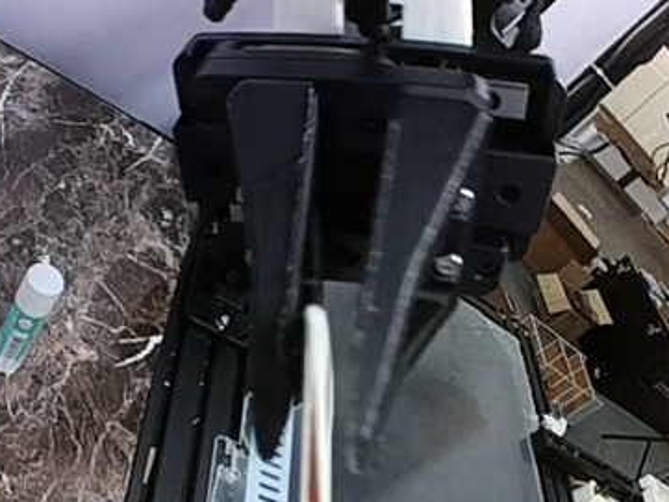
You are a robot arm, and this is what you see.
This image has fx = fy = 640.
Operator: How far is the spot at [632, 339] from the spot at [304, 180] (centimeters)?
Robot: about 357.6 cm
Operator: Who's closer to the camera, the spot at [632, 339] or the spot at [304, 180]?
Robot: the spot at [304, 180]
Operator: Which is farther from the spot the photo was taken from, the spot at [378, 371] or the spot at [623, 163]?
Robot: the spot at [623, 163]
